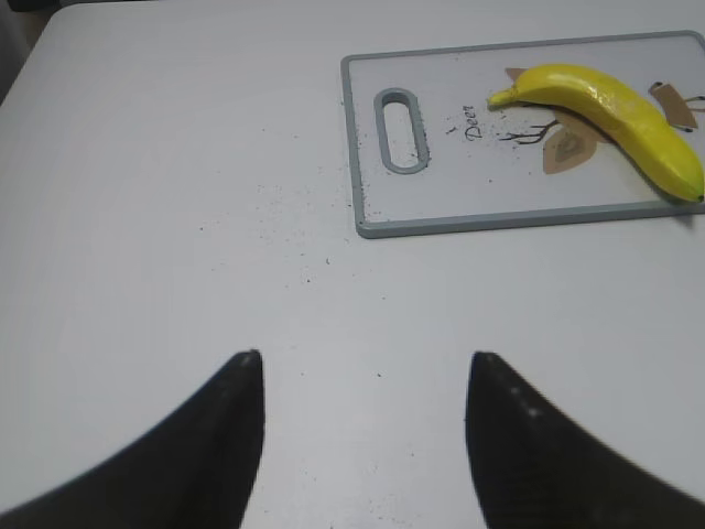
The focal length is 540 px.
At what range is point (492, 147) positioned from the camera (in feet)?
1.520

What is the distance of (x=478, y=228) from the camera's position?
42.0 centimetres

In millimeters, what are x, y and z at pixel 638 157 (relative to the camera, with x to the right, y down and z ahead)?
(224, -72, 433)

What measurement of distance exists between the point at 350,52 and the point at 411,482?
417mm

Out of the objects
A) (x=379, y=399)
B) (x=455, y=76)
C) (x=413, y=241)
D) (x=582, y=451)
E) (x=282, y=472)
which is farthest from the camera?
(x=455, y=76)

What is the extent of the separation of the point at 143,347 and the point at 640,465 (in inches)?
12.60

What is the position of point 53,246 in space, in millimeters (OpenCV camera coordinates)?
(-235, -1, 423)

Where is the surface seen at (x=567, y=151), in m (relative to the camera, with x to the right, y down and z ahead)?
(0.178, -0.081, 0.458)

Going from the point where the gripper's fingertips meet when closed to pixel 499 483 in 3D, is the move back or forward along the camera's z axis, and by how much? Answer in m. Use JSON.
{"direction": "back", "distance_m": 0.023}

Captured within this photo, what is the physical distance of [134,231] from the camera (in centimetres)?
42.9

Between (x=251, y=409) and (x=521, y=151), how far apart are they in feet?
1.325

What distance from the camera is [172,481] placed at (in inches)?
2.80

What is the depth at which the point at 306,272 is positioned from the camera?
40.2 cm

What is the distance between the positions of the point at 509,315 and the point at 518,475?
30.1 centimetres

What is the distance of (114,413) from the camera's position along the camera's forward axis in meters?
0.345

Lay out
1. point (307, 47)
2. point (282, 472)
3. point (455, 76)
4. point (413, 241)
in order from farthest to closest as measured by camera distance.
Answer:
point (307, 47) → point (455, 76) → point (413, 241) → point (282, 472)

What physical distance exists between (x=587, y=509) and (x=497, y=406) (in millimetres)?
33

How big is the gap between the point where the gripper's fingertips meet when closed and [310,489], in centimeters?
22.4

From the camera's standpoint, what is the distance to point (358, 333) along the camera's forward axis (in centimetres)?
37.2

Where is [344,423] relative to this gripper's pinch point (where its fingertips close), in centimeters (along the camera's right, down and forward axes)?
(-0.9, 7.7, 21.6)

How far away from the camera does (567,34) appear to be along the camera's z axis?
0.565 m

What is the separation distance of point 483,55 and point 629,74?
0.451ft

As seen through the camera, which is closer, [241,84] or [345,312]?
[345,312]

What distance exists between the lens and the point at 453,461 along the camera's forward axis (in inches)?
12.67

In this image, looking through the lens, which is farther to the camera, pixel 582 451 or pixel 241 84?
pixel 241 84

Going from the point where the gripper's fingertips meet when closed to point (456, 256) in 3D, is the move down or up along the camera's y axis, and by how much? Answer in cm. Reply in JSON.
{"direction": "up", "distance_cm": 2.6}

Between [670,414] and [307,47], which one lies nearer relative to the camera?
[670,414]
